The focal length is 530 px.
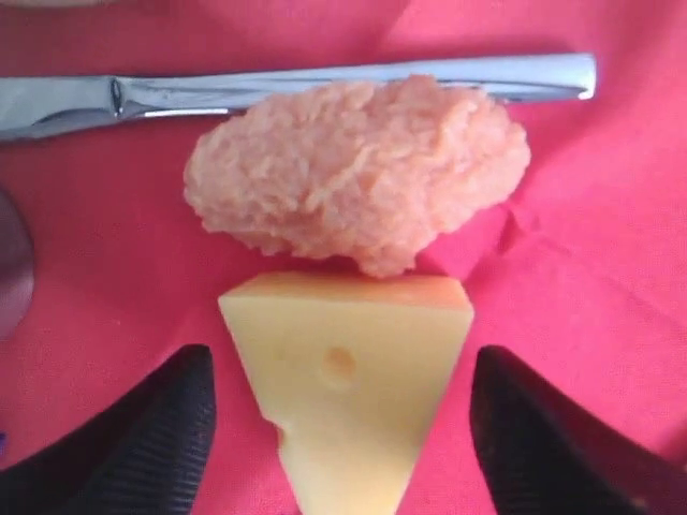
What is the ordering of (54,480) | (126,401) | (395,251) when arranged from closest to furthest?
(54,480) < (126,401) < (395,251)

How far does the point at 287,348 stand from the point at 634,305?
0.084 m

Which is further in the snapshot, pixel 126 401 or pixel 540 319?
pixel 540 319

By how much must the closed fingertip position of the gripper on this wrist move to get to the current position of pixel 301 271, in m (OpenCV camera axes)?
(-0.012, -0.025, 0.011)

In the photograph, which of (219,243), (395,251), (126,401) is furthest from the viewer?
(219,243)

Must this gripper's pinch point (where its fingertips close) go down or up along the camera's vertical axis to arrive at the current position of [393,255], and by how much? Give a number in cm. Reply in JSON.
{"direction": "up", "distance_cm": 2.9}

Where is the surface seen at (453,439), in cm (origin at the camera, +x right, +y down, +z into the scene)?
(2.9, 5.3, 13.9)

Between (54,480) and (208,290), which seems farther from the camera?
(208,290)

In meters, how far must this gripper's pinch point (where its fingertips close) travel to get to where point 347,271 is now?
0.026

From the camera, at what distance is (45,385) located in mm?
149

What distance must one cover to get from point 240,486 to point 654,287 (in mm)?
119

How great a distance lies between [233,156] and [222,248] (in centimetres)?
3.3

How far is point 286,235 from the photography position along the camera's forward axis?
0.376 ft

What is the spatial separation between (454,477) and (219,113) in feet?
0.367

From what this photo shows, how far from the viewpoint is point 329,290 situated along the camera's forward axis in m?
0.113

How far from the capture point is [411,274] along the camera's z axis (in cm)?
12.9

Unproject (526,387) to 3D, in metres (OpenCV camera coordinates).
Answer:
(0.033, 0.027, 0.096)

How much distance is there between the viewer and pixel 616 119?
121mm

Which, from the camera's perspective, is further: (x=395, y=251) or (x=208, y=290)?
(x=208, y=290)

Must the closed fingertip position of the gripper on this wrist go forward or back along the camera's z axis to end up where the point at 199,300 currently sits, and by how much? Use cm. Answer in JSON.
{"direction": "forward", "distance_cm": 2.0}

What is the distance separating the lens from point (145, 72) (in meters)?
0.132

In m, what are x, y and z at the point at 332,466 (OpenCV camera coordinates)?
(-0.002, 0.047, 0.110)

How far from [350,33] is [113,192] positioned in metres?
0.072

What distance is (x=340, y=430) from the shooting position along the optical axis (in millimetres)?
108

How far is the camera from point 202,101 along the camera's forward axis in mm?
129

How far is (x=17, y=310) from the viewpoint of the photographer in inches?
5.61

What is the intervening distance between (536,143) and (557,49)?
21 millimetres
